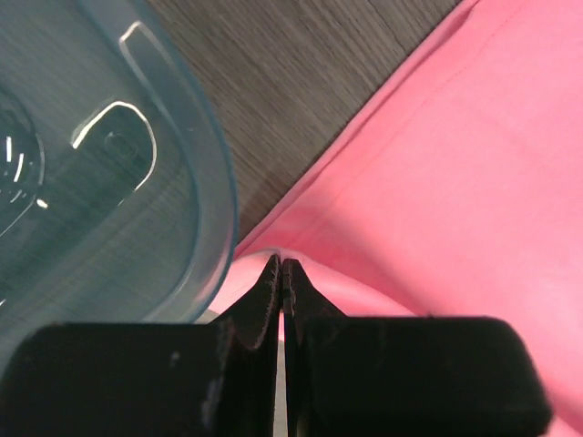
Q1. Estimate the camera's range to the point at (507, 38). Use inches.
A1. Approximately 7.0 inches.

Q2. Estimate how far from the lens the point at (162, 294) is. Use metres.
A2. About 0.230 metres from the camera.

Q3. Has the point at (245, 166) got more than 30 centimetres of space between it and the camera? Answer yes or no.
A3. No

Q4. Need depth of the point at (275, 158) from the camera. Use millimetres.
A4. Its depth is about 195 millimetres.

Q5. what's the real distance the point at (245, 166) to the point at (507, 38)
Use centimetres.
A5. The distance is about 14.8 centimetres.

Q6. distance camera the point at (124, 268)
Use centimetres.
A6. Maybe 21.9 centimetres.

